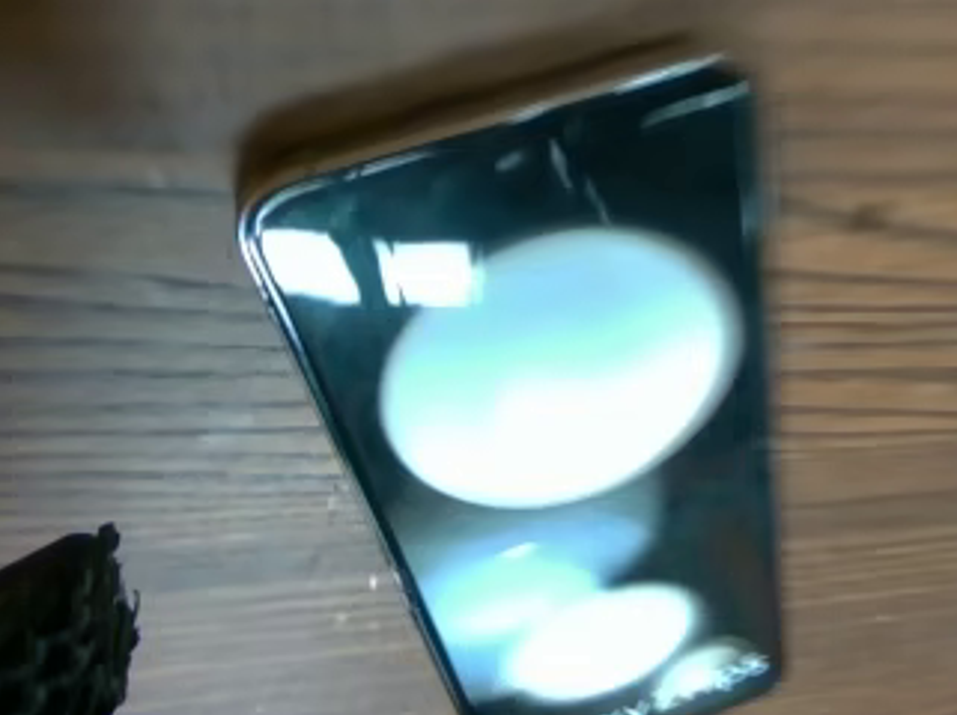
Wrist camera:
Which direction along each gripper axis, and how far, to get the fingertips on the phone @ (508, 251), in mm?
Left: 11 millimeters, up: 12 millimeters, forward: 52 millimeters.
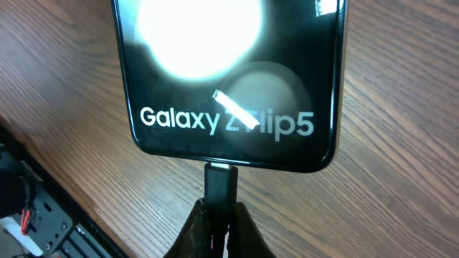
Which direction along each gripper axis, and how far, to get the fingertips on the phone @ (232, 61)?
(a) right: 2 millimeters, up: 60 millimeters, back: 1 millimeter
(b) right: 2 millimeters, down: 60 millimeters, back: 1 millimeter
(a)
